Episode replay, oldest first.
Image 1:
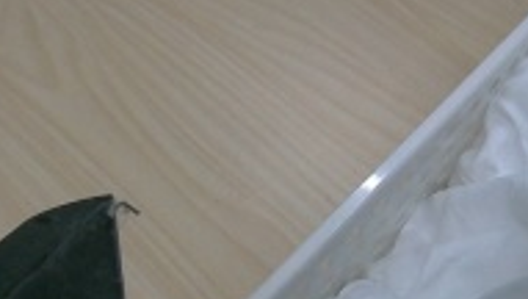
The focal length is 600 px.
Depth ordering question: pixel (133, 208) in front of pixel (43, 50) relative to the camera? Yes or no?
Yes.
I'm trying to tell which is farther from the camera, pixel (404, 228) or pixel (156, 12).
pixel (156, 12)
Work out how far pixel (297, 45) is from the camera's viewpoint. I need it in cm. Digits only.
35.3
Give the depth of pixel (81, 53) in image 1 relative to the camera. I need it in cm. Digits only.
36.0
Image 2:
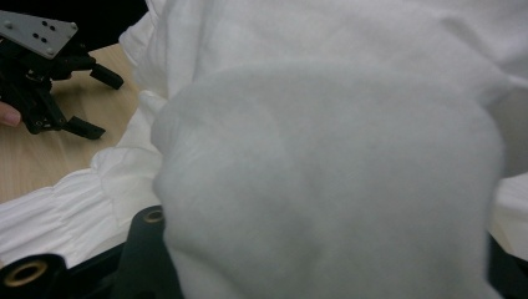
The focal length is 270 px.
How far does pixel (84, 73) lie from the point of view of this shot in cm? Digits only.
41.6
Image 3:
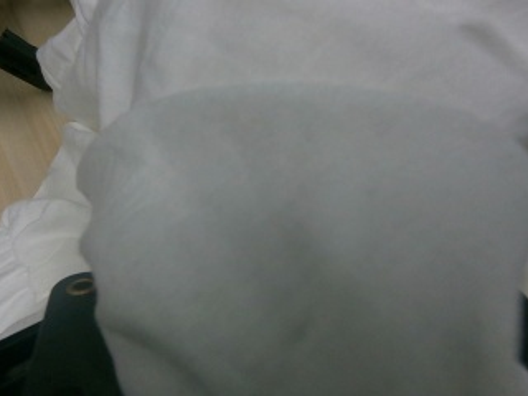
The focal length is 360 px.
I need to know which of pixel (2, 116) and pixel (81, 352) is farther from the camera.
pixel (2, 116)
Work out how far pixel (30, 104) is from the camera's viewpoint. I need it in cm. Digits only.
21.1
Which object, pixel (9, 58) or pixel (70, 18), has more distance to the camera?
pixel (70, 18)
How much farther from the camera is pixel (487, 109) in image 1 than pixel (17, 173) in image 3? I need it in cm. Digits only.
5.3
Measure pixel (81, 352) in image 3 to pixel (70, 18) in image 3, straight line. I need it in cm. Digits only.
27.8
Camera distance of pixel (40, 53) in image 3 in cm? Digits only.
19.2
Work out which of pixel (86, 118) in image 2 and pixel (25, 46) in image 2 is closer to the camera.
pixel (25, 46) in image 2
